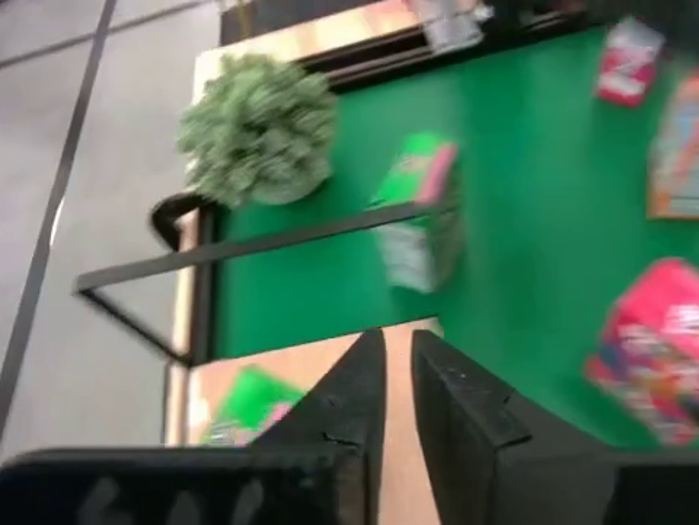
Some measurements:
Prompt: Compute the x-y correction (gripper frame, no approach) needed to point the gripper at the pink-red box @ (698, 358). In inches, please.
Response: Aligning the claw with the pink-red box @ (698, 358) in gripper coordinates takes 6.3 inches to the right and 2.6 inches down.

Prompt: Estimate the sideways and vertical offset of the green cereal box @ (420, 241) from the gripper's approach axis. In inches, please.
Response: Aligning the claw with the green cereal box @ (420, 241) in the gripper frame takes 1.4 inches to the right and 1.6 inches down.

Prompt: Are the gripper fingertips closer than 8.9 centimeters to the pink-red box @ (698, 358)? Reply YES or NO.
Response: NO

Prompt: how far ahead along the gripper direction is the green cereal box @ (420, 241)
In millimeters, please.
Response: Still 223 millimeters.

